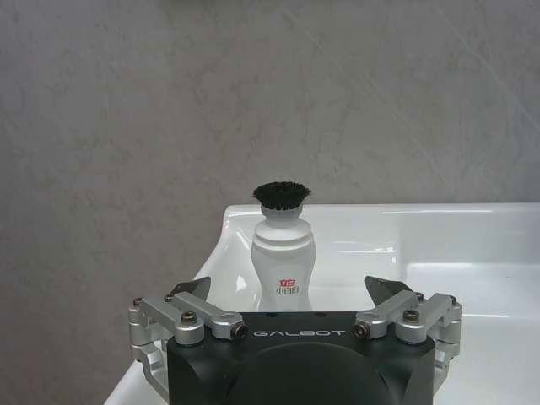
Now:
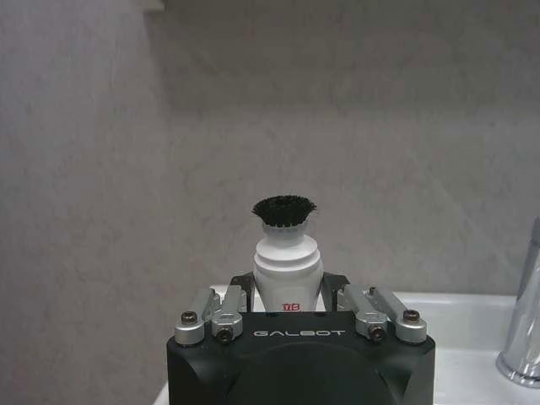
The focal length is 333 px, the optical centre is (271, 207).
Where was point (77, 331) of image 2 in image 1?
[95, 261]
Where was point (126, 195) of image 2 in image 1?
[132, 110]
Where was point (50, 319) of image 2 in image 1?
[68, 250]
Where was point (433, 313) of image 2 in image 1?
[478, 225]
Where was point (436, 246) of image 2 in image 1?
[485, 148]
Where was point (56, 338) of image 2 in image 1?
[77, 270]
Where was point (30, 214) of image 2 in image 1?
[34, 139]
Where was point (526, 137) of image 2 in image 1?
out of view
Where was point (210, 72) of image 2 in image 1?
out of view
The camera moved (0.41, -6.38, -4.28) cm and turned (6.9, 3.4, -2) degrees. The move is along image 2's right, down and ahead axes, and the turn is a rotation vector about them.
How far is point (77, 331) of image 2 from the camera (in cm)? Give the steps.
Same point in image 1: (95, 261)
Lens distortion: small
Without the rotation = (95, 261) rotated by (-6.9, -3.4, 2) degrees = (61, 299)
Disparity in y = 299 - 331 = -32 px
Pixels from centre = 299 - 207 = 92 px
Depth = (focal length * move down - pixels from centre * move ahead) / disparity = (333 * (-6.38) - 92 * (-4.28)) / (-32) = (-2124.54 - (-393.76)) / (-32) = -1730.78 / (-32) = 54.1 cm
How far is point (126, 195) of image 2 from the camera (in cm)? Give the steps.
Same point in image 1: (132, 110)
Lens distortion: small
Without the rotation = (132, 110) rotated by (-6.9, -3.4, 2) degrees = (115, 145)
Disparity in y = 145 - 195 = -50 px
Pixels from centre = 145 - 207 = -62 px
Depth = (focal length * move down - pixels from centre * move ahead) / disparity = (333 * (-6.38) - (-62) * (-4.28)) / (-50) = (-2124.54 - 265.36) / (-50) = -2389.9 / (-50) = 47.8 cm
